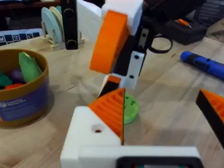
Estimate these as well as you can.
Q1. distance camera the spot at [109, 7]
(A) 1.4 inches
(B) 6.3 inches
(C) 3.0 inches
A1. B

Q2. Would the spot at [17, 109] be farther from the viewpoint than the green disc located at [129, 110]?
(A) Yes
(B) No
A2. B

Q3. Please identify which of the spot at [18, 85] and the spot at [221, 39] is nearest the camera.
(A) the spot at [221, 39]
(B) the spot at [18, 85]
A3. B

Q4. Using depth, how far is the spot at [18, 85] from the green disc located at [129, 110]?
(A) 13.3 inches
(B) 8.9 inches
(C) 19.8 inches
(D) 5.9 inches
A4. B

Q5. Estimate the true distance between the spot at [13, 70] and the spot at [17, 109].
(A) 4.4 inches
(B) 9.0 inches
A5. A

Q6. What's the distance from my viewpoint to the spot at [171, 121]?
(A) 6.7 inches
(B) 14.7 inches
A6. B

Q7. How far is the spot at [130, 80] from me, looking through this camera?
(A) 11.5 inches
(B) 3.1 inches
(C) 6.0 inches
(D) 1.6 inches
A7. A

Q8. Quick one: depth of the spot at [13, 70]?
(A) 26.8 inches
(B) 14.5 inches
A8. B

